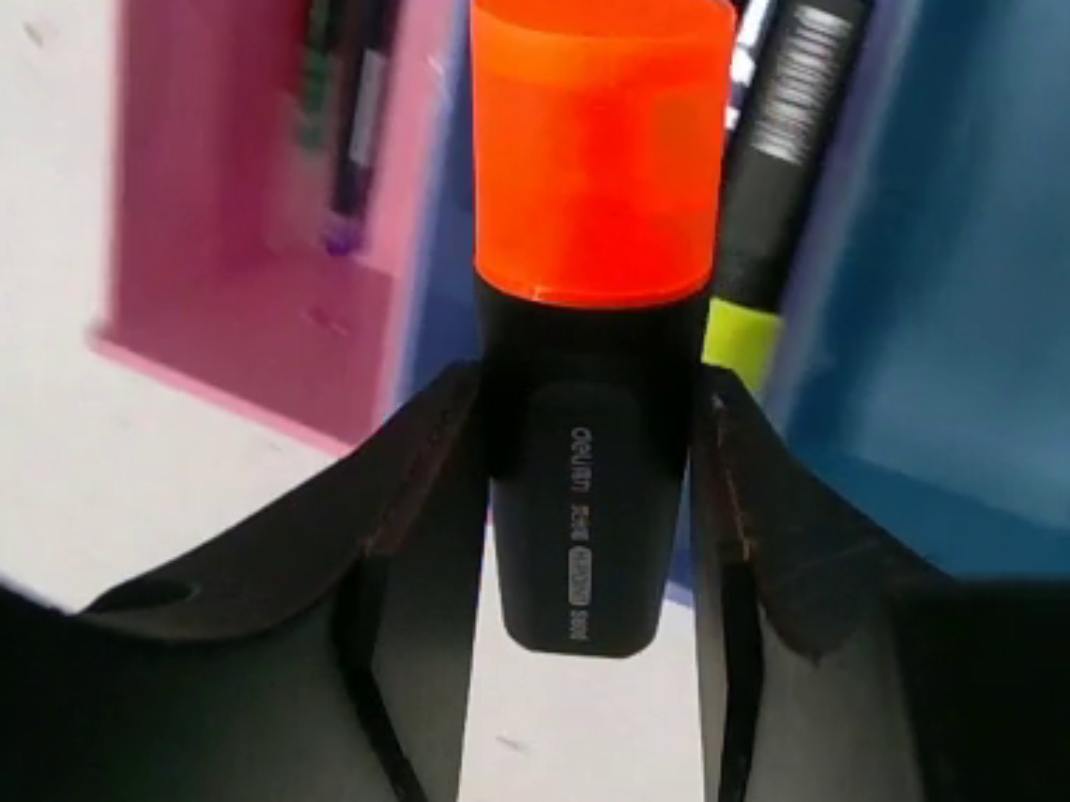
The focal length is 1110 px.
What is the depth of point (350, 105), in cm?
28.3
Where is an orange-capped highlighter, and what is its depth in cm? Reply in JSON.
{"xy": [601, 71], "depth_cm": 10.4}
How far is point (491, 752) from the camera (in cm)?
35.1
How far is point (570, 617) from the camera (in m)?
0.15
